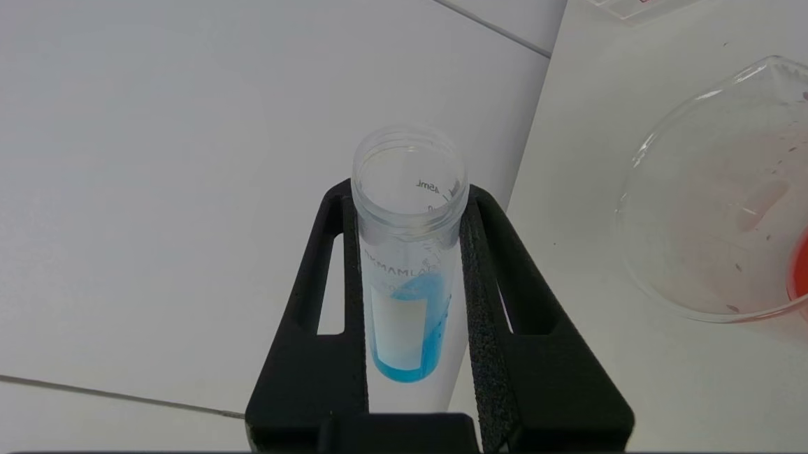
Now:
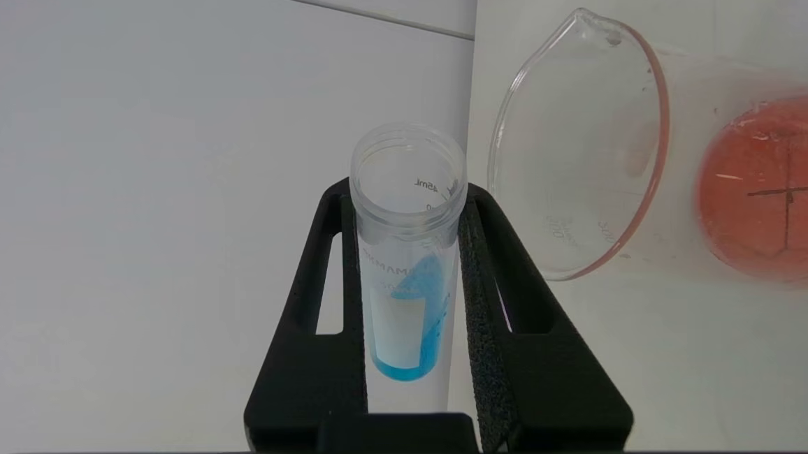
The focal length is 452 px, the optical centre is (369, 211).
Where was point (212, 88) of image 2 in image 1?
[289, 44]
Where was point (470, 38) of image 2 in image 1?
[547, 54]
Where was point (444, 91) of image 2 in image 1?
[510, 101]
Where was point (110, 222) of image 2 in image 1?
[161, 157]
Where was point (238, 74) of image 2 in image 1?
[318, 36]
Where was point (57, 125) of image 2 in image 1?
[127, 46]
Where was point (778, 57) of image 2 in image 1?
out of view
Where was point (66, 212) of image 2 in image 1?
[119, 137]
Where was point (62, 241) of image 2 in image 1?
[109, 166]
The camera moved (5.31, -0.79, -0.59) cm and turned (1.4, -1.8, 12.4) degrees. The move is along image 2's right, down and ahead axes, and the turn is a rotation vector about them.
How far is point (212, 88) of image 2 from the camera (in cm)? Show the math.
In image 1: (289, 44)
Lens distortion: small
With the camera's turn undone = (289, 44) rotated by (-1.4, 1.8, -12.4) degrees = (272, 77)
Shift in x = 272 - 212 = 60 px
Pixels from centre = 272 - 369 = -97 px
Depth = (focal length * move right - pixels from centre * move ahead) / shift = (452 * 5.31 - (-97) * (-0.59)) / 60 = (2400.12 - 57.23) / 60 = 2342.89 / 60 = 39.0 cm
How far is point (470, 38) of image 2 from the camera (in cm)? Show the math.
In image 1: (547, 54)
Lens distortion: small
With the camera's turn undone = (547, 54) rotated by (-1.4, 1.8, -12.4) degrees = (525, 28)
Shift in x = 525 - 470 = 55 px
Pixels from centre = 525 - 369 = 156 px
Depth = (focal length * move right - pixels from centre * move ahead) / shift = (452 * 5.31 - 156 * (-0.59)) / 55 = (2400.12 - (-92.04)) / 55 = 2492.16 / 55 = 45.3 cm
